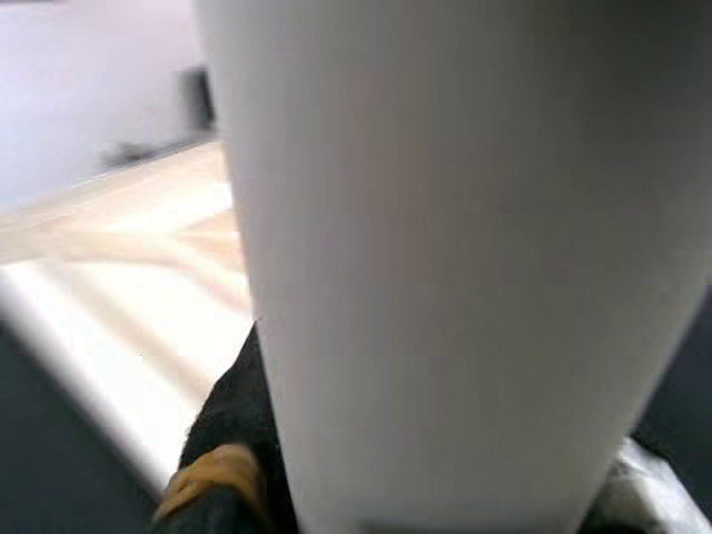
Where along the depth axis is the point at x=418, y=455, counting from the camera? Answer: About 0.072 m
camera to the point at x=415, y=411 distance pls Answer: About 0.063 m
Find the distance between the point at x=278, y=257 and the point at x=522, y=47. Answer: About 0.038 m
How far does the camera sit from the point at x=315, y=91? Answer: About 0.051 m
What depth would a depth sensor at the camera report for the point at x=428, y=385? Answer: About 0.059 m
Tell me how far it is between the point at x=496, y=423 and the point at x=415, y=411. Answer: About 0.014 m
